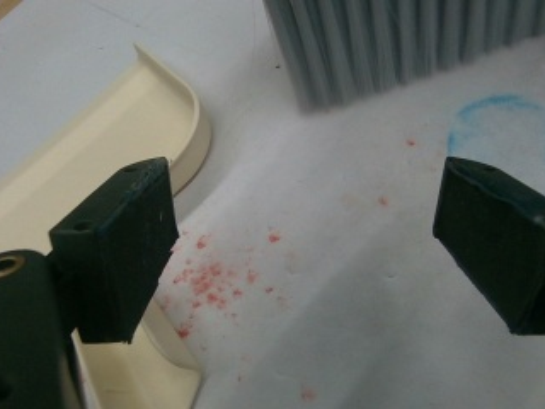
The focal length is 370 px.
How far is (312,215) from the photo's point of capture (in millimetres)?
150

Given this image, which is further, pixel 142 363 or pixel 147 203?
pixel 142 363

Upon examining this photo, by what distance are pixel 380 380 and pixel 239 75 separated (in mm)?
161

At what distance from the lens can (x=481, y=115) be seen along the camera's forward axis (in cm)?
14.7

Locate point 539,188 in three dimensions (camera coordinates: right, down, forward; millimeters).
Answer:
(95, -6, 128)

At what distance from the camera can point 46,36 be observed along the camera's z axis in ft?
0.941

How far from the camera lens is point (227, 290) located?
147 millimetres

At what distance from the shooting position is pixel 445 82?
15.9cm

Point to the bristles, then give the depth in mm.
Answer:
(436, 43), 157 mm

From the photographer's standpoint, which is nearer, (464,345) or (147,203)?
(147,203)

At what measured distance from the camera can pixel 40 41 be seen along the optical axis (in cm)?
28.6

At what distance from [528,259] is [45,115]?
0.267 metres

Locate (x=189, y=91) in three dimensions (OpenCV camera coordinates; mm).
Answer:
(-39, -53, 175)

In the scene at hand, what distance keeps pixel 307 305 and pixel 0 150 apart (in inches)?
8.69

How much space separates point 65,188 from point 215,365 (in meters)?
0.129

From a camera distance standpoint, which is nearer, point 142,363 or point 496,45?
point 142,363

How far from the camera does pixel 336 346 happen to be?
12.5 centimetres

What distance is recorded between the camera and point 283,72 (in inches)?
7.58
